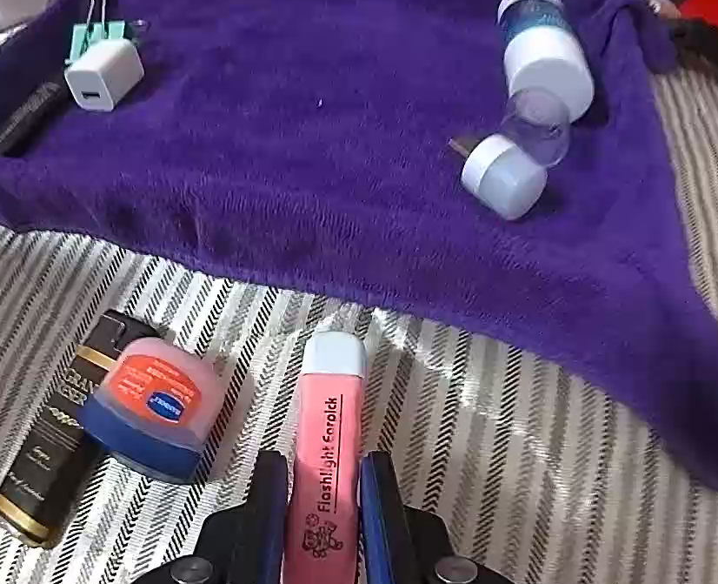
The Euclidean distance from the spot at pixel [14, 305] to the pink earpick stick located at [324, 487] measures 5.8 inches.
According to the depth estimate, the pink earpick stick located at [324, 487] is 4.4 inches from the camera.
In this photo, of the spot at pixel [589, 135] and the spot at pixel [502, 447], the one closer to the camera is the spot at pixel [502, 447].
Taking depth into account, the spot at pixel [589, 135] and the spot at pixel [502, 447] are 5.6 inches apart.
